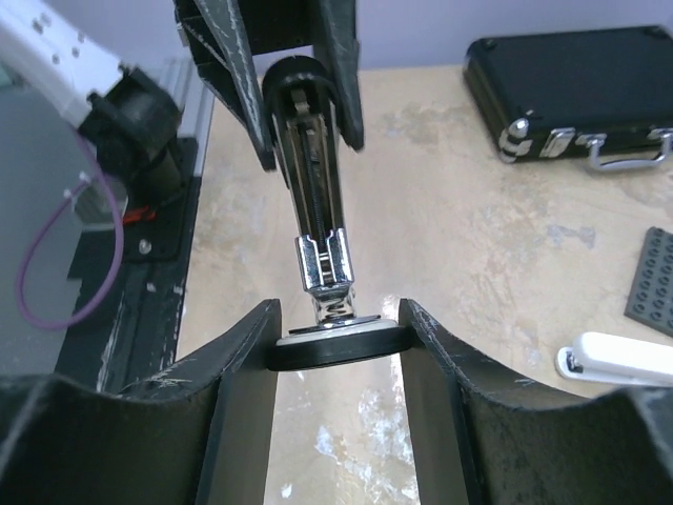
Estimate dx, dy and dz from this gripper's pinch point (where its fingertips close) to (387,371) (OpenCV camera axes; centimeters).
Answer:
(4.1, 8.8, 23.9)

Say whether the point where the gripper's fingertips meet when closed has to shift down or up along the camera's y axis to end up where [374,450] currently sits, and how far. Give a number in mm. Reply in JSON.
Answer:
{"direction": "down", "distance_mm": 146}

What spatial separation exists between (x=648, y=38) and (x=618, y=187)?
25.6cm

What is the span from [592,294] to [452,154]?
242mm

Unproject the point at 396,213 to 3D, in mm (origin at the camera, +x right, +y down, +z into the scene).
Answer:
(62, -55, 494)

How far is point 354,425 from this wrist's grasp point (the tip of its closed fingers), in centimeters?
24.9

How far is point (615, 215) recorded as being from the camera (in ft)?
1.600

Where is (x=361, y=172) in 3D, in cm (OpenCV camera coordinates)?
(2.1, -11.1, 53.2)

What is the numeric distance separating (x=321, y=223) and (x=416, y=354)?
0.151 feet

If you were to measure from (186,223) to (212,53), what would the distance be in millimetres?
347

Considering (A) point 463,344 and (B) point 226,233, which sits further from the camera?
(B) point 226,233

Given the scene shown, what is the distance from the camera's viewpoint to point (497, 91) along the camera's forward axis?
1.739 feet

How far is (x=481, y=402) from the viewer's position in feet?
0.199

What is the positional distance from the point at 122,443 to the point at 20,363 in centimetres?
45.2

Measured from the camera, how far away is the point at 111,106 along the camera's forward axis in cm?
37.3

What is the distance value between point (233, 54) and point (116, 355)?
35.0cm

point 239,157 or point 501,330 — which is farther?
point 239,157

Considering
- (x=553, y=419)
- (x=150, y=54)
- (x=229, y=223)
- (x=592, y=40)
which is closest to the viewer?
(x=553, y=419)

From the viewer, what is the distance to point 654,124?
0.501 metres

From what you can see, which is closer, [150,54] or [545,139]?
[545,139]

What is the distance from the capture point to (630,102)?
50.8 centimetres

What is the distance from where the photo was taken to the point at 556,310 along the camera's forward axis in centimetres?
42.0

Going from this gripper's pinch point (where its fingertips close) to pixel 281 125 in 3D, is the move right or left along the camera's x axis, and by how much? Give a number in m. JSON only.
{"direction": "left", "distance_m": 0.021}

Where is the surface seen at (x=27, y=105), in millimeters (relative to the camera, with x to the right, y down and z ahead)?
(-474, -229, 611)

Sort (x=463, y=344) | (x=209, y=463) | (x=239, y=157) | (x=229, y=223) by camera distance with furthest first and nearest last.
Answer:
(x=239, y=157) > (x=229, y=223) > (x=463, y=344) > (x=209, y=463)

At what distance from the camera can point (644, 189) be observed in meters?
0.510

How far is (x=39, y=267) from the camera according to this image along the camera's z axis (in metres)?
0.448
